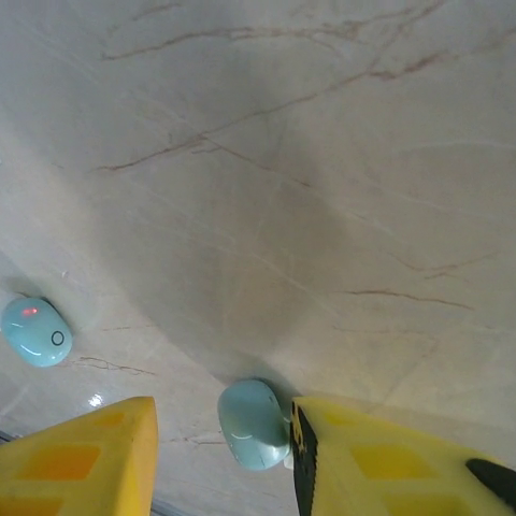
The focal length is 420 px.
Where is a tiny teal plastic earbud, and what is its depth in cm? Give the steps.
Position in the image: (29, 321)
Opposite edges: (11, 344), (54, 309)
Apparent size = √((54 − 11)² + (344 − 309)²) = 55 px
Real size ≈ 1.5 cm
Distance = focal length × real size / apparent size = 420 × 1.5 / 55 = 11.5 cm
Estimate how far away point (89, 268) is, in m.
0.104
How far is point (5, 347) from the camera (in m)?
0.164
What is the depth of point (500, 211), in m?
0.054
